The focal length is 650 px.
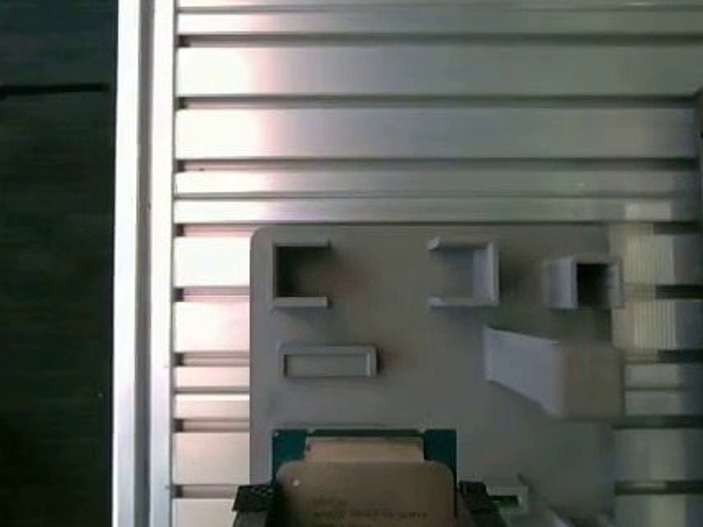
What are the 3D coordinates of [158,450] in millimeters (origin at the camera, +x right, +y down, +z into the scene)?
(-118, 114, 393)

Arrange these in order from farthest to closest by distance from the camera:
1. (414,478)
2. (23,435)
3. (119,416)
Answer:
1. (23,435)
2. (119,416)
3. (414,478)

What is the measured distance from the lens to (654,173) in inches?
16.21

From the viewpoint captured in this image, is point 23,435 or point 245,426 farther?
point 23,435

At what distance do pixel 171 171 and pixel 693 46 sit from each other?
1.108 ft

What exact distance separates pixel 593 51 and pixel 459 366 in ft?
0.71

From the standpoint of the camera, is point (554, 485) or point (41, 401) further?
point (41, 401)

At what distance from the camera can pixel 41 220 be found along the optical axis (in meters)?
1.23

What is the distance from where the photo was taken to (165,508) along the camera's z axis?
39.1 cm

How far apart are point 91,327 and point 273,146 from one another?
0.95 meters

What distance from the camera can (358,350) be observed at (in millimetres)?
381

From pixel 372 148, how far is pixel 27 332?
104.1 cm

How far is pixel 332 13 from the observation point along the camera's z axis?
40.9 cm

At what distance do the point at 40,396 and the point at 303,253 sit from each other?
1017 mm

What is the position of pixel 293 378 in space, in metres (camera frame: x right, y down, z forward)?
(-0.035, 0.068, 0.389)

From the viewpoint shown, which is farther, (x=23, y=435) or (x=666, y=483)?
(x=23, y=435)

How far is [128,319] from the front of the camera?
1.295ft

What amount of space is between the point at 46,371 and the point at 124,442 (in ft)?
3.06

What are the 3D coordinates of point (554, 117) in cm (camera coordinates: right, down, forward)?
(12.6, -9.1, 41.1)

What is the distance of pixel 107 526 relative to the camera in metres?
1.21

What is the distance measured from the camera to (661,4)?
41.6cm

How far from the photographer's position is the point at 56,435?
3.949 ft

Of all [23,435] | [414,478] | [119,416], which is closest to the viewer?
[414,478]
